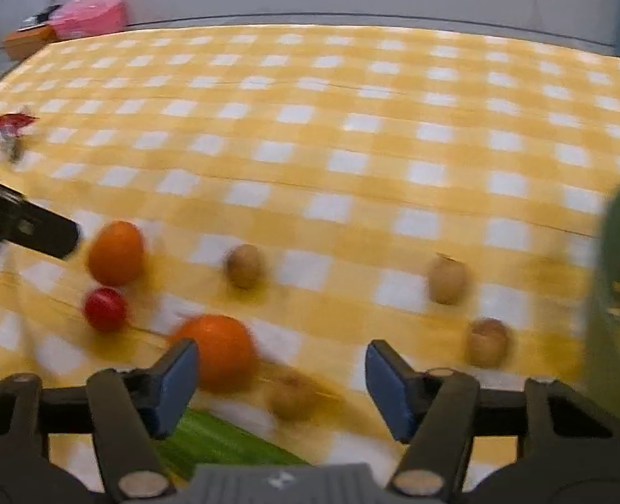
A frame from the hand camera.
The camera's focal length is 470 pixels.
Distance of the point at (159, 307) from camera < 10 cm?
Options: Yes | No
No
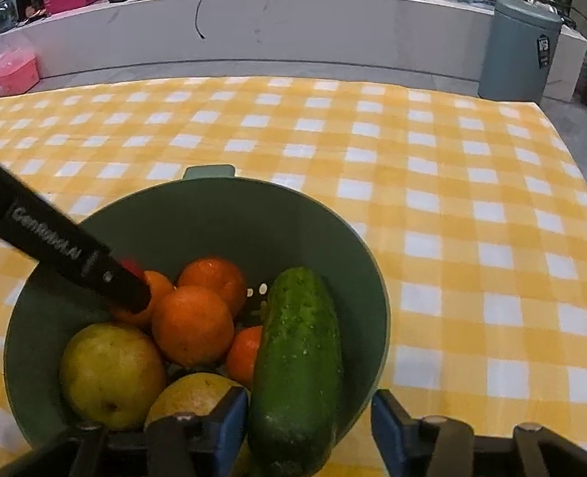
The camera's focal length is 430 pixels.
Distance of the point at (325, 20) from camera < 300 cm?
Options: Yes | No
Yes
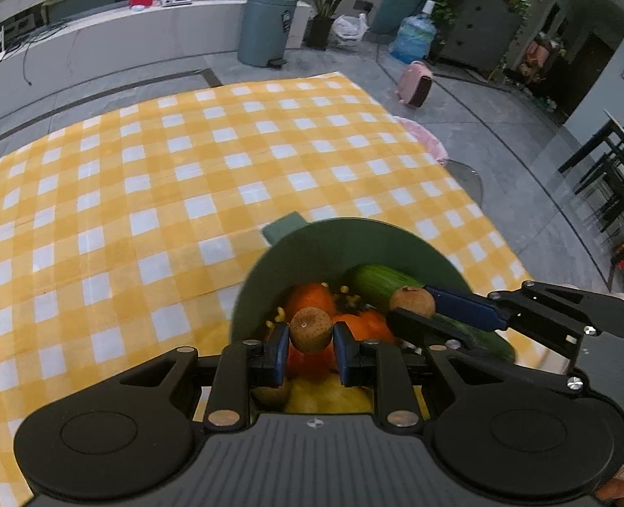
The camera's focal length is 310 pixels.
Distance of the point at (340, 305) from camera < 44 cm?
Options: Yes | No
Yes
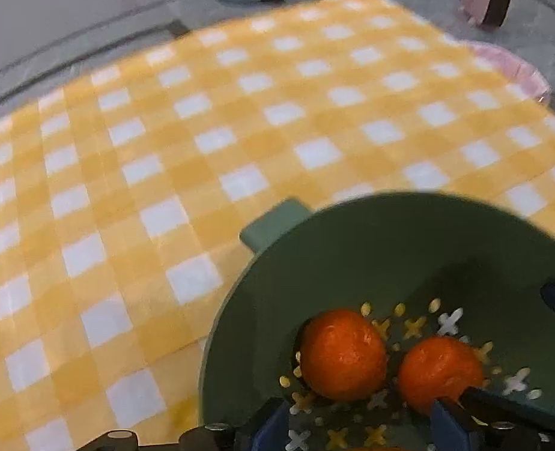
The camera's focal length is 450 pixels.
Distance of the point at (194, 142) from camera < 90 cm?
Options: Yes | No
Yes
